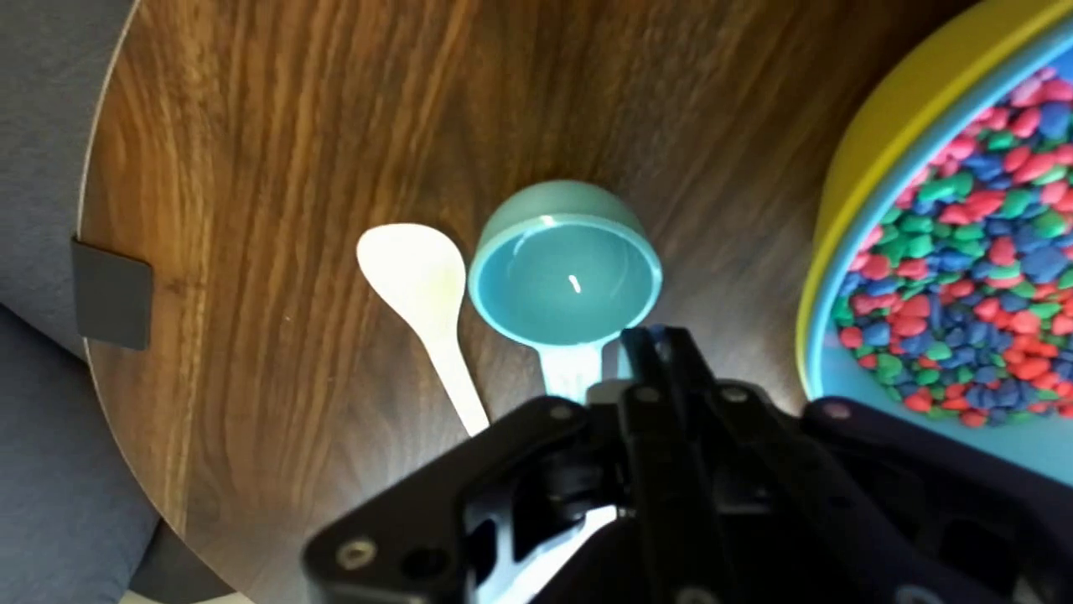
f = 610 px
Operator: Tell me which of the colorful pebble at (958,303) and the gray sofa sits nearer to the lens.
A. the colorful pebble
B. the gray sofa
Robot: A
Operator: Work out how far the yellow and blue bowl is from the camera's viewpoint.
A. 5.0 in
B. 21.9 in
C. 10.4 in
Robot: A
